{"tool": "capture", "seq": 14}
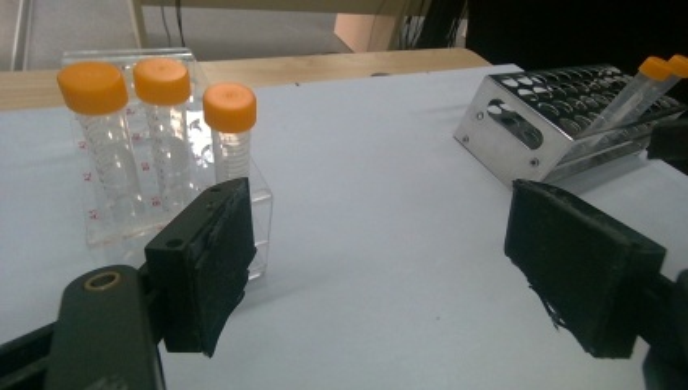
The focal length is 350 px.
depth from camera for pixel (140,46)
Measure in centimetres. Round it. approx. 138 cm
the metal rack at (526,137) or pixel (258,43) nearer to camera the metal rack at (526,137)
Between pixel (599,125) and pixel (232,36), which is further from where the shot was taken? pixel (232,36)
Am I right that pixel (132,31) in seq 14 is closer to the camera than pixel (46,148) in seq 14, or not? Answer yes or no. no
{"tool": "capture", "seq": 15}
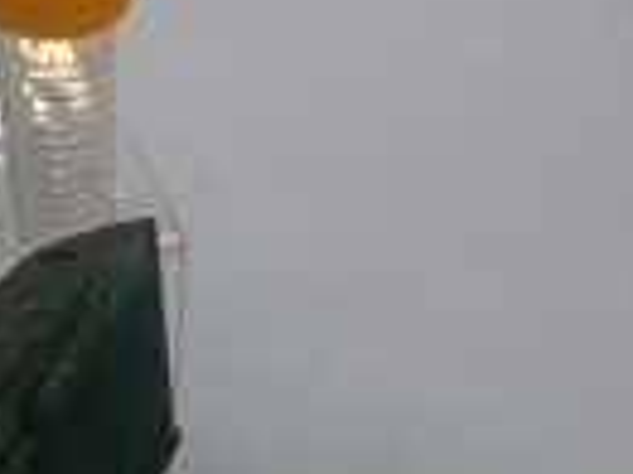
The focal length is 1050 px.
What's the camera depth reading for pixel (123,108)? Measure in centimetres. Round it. approx. 30 cm
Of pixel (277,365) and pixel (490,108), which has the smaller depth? pixel (277,365)
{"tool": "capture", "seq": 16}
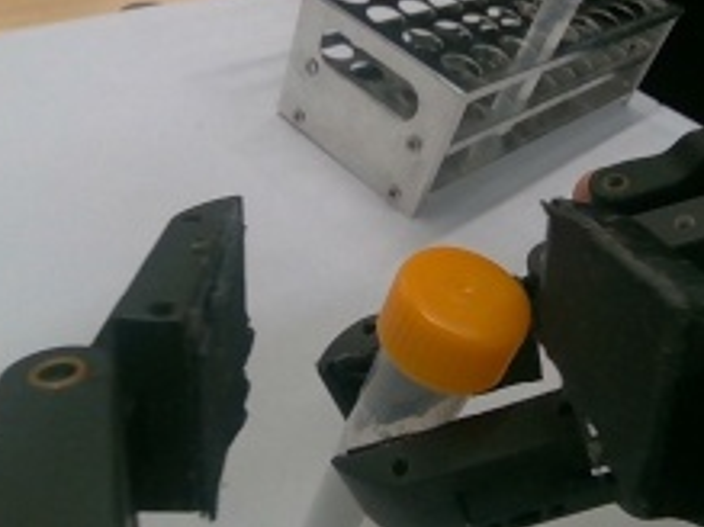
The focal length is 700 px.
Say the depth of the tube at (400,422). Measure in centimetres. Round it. approx. 12 cm
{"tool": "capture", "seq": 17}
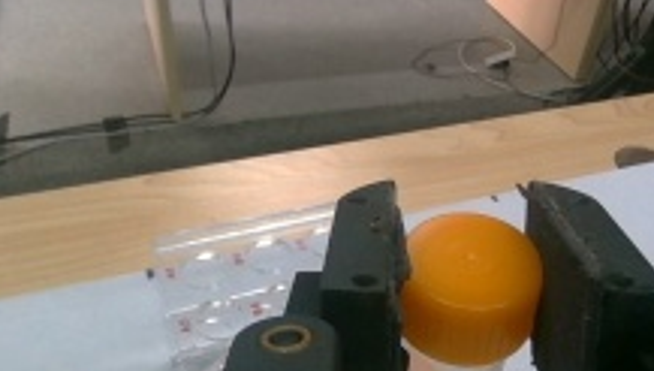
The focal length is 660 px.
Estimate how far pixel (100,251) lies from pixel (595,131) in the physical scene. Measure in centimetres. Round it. approx. 36 cm
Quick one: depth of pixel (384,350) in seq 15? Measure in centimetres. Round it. approx. 25 cm
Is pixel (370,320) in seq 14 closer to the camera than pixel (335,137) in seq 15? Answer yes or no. yes
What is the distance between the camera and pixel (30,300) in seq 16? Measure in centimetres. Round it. approx. 26 cm
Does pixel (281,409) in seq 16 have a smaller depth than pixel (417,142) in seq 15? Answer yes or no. yes
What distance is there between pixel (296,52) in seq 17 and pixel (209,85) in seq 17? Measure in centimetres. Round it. approx. 32 cm
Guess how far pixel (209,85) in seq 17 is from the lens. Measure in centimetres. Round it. approx. 178 cm
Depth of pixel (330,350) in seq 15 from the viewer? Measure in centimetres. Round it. approx. 25 cm
